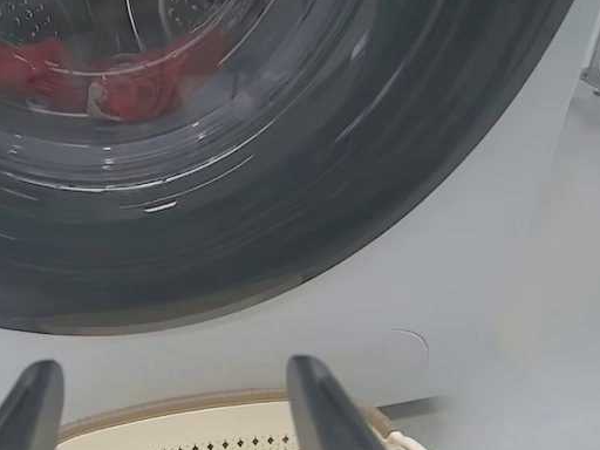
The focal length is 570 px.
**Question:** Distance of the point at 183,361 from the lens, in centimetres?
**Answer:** 43.3

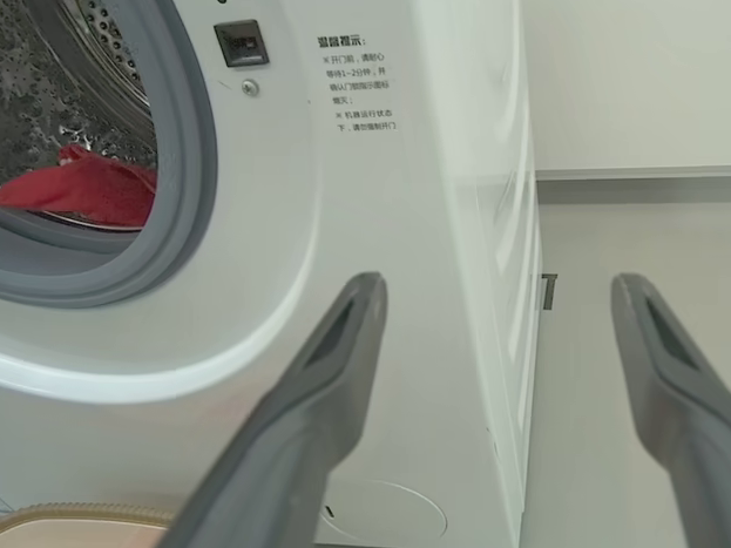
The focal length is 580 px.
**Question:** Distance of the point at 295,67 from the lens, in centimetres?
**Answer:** 29.3

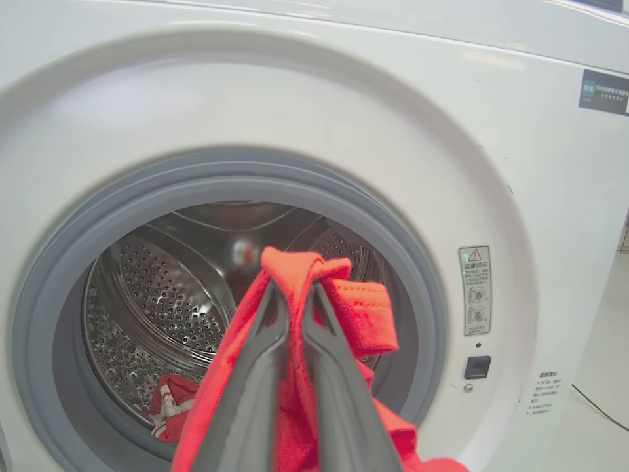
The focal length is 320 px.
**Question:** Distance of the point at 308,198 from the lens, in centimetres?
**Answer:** 19.5

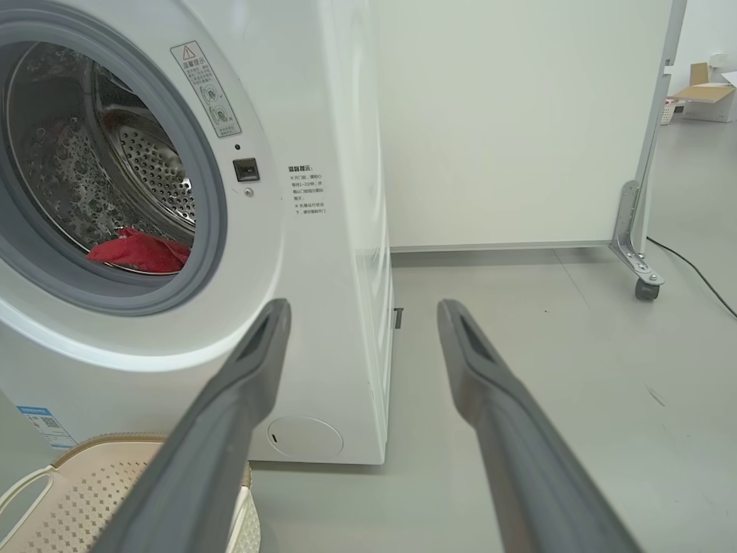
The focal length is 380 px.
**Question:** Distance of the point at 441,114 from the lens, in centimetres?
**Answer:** 87.4

